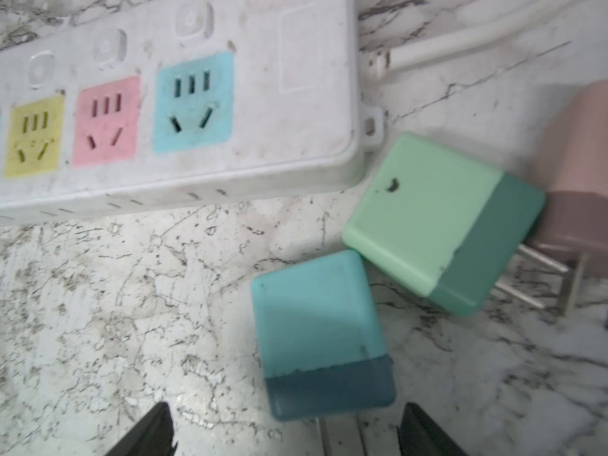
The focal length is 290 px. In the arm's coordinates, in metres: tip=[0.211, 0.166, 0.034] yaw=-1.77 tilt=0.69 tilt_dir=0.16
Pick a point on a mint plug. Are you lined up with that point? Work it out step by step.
Mint plug: pixel (436, 218)
Spot straight below the gripper: (292, 423)
Gap right in the image: about 0.046 m
Gap up in the image: about 0.059 m
Image right, in the arm's axes = (cos(yaw), sin(yaw)) = (cos(-1.77), sin(-1.77)) = (-0.198, -0.980)
Image up, in the arm's axes = (-sin(yaw), cos(yaw)) = (0.980, -0.198)
Move = gap right * image right + gap up * image up = 0.046 * (-0.198, -0.980) + 0.059 * (0.980, -0.198) = (0.049, -0.057) m
New position = tip + move = (0.211, 0.166) + (0.049, -0.057) = (0.260, 0.109) m
Distance to move = sqrt(0.049^2 + (-0.057)^2) = 0.075 m
Lined up (within 0.02 m)? 0.075 >= 0.02, so no
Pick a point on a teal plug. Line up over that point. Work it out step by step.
Teal plug: pixel (321, 332)
Spot straight below the gripper: (292, 423)
Gap right in the image: about 0.010 m
Gap up in the image: about 0.026 m
Image right, in the arm's axes = (cos(yaw), sin(yaw)) = (cos(-1.77), sin(-1.77)) = (-0.198, -0.980)
Image up, in the arm's axes = (-sin(yaw), cos(yaw)) = (0.980, -0.198)
Move = gap right * image right + gap up * image up = 0.010 * (-0.198, -0.980) + 0.026 * (0.980, -0.198) = (0.024, -0.015) m
New position = tip + move = (0.211, 0.166) + (0.024, -0.015) = (0.235, 0.151) m
Distance to move = sqrt(0.024^2 + (-0.015)^2) = 0.028 m
Lined up before the move (within 0.02 m)? 0.028 >= 0.02, so no
